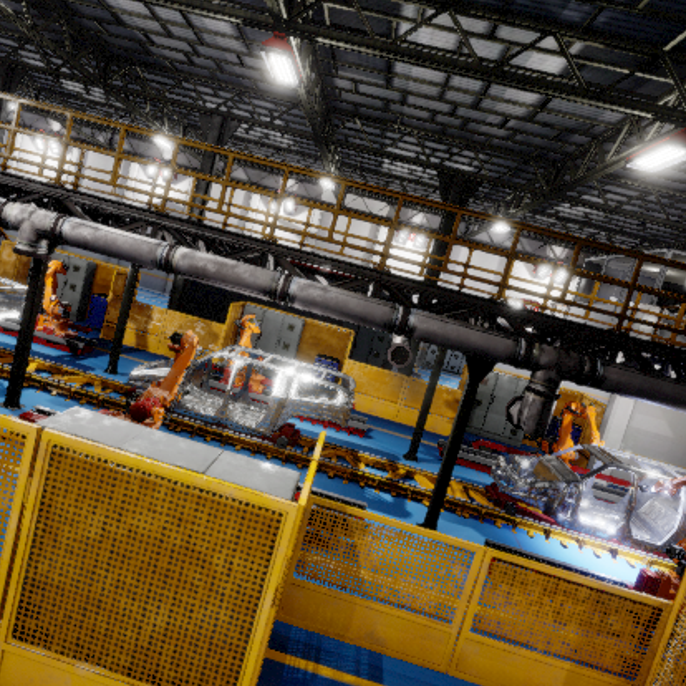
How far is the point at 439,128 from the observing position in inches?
654

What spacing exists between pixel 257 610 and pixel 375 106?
1531 centimetres

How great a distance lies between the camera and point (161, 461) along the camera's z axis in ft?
13.0

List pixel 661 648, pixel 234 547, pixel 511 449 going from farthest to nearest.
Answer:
pixel 511 449, pixel 661 648, pixel 234 547

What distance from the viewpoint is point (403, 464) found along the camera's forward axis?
12.0 metres

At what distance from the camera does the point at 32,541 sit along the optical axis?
409 centimetres

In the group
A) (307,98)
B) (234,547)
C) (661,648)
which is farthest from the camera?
(307,98)

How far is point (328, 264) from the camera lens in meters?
9.05

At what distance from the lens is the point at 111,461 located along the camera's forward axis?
13.1 ft

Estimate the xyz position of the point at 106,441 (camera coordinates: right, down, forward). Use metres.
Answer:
(-1.84, 0.76, 4.03)

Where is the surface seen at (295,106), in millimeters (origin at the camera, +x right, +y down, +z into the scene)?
(-1598, -7759, 17153)

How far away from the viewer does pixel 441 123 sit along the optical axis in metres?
16.1

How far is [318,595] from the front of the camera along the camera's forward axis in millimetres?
5981

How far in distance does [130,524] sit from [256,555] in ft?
3.30

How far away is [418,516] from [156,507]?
23.2 feet

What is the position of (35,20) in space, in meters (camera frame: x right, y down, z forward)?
(-9.60, -10.05, 15.75)

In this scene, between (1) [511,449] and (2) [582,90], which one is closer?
(2) [582,90]

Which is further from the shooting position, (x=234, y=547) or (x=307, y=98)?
(x=307, y=98)

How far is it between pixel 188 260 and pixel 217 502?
552 cm

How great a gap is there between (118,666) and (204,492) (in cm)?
171

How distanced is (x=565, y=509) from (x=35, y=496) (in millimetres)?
9552

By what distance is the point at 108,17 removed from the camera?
14085 millimetres

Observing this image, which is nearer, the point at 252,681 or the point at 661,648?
the point at 252,681
